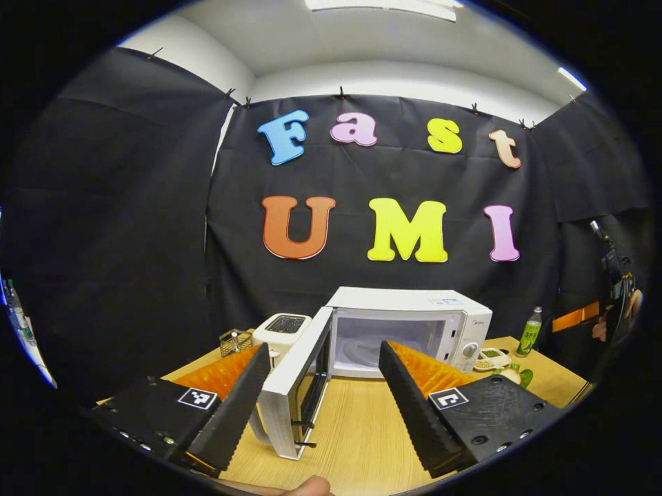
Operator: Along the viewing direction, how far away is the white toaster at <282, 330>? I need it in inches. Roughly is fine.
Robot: 19
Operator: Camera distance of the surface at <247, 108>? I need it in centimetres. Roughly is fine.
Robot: 95
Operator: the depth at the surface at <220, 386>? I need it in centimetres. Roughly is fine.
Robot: 8
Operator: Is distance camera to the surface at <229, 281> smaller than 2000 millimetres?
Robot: Yes
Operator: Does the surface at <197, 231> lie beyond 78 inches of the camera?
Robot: No
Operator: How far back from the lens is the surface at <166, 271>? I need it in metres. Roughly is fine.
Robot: 0.68
